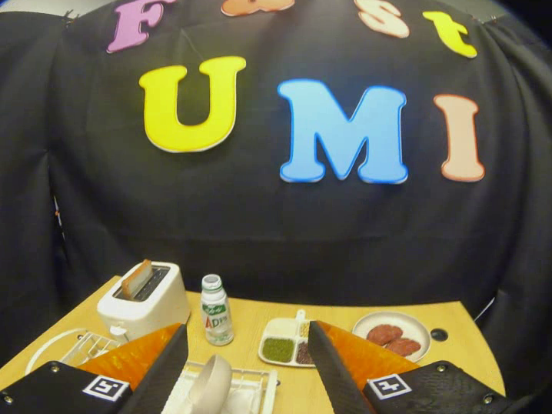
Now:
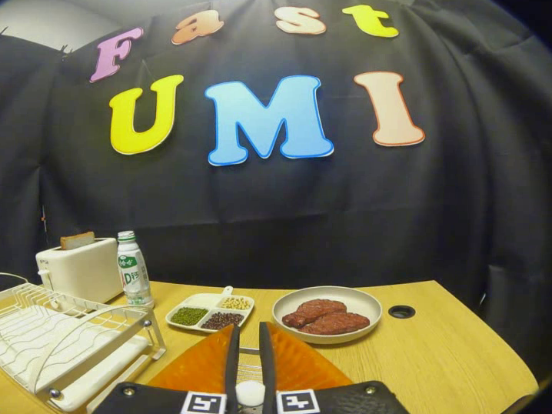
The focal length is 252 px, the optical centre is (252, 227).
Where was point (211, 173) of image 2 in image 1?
[280, 188]
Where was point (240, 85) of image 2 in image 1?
[320, 87]
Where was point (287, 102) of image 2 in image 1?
[370, 118]
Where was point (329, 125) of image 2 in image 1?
[406, 149]
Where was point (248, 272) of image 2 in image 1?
[303, 287]
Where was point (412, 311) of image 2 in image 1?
[445, 333]
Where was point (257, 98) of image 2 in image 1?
[339, 108]
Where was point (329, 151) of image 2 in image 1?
[403, 178]
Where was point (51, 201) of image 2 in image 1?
[68, 195]
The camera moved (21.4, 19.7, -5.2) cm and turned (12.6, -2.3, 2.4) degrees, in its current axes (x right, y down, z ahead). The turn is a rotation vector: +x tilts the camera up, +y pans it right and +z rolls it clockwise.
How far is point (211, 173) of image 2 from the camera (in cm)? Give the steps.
Match in image 1: (280, 188)
Lens distortion: too large to triangulate
Depth by eye ≈ 69.3 cm
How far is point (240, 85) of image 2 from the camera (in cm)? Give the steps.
Match in image 1: (320, 87)
Lens distortion: too large to triangulate
Depth by eye ≈ 64.8 cm
